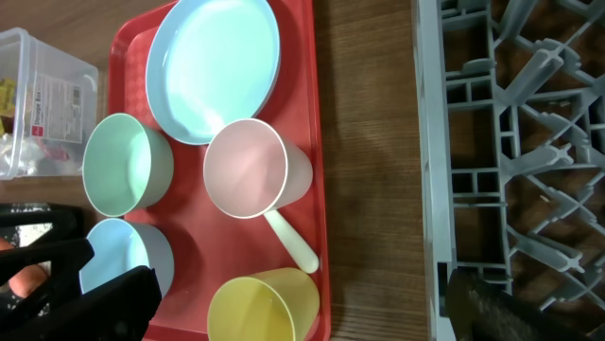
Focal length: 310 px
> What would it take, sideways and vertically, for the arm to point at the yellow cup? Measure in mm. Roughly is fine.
Left 35mm, down 170mm.
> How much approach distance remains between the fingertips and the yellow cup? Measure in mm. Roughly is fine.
Roughly 137mm.
